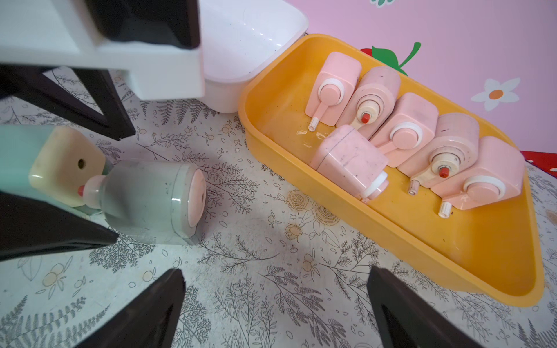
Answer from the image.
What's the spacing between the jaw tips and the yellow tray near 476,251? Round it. around 0.30m
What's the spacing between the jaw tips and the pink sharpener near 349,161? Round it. around 0.14m
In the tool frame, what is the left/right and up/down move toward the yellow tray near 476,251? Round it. 0.25m to the right, 0.11m down
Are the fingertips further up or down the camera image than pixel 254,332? up
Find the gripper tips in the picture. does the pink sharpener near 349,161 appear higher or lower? higher
